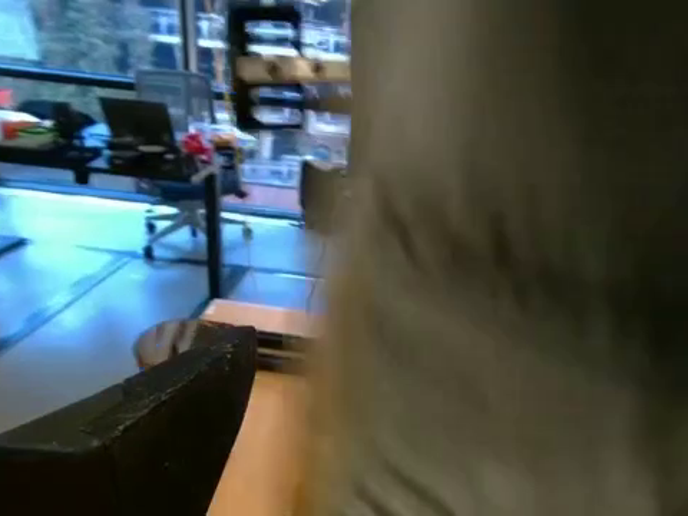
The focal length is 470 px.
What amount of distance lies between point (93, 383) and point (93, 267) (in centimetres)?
109.6

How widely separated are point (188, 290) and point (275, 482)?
2.24 meters

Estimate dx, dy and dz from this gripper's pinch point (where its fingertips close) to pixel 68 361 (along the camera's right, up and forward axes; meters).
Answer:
(-1.165, -0.414, 1.900)

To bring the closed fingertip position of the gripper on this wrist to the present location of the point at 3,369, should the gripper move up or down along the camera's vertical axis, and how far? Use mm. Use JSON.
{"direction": "down", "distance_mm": 427}

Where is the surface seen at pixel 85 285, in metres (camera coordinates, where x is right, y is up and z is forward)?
(-1.380, -0.150, 2.581)

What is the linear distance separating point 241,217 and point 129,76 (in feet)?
4.14

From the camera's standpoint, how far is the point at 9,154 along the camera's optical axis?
77.14 inches

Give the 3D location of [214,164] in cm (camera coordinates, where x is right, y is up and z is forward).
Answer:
(-57.0, 41.7, 210.9)

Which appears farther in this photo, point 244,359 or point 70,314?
point 70,314

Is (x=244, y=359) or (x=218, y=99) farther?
(x=218, y=99)

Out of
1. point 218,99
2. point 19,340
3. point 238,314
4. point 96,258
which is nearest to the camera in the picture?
point 238,314

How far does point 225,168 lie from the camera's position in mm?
2242

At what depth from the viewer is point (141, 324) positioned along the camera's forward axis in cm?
229.3

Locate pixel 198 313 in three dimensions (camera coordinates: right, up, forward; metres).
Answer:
(-0.734, -0.281, 2.418)

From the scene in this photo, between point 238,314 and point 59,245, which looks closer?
point 238,314

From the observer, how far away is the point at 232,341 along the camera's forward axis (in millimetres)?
96

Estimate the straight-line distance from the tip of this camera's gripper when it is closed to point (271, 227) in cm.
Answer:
339.8

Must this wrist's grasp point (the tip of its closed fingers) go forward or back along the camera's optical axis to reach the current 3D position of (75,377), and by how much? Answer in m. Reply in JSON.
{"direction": "forward", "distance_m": 1.820}

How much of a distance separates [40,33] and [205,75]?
127.2 centimetres

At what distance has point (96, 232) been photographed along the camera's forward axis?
3241mm

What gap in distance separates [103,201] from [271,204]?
1330mm

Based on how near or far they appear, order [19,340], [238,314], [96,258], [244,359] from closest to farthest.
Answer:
[244,359] → [238,314] → [19,340] → [96,258]

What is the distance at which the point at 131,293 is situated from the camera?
8.376 feet

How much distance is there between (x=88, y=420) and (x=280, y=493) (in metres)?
0.51

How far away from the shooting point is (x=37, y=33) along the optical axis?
3.43m

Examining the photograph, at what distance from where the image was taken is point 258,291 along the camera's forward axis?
2.61m

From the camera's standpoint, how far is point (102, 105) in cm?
216.9
